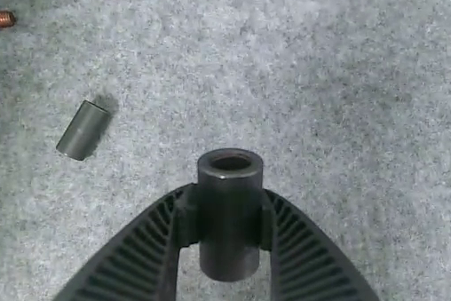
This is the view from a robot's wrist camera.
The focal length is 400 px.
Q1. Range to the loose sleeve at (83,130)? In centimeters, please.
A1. 24.1 centimeters.

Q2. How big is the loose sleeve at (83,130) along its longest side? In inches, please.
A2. I make the loose sleeve at (83,130) about 1.4 inches.

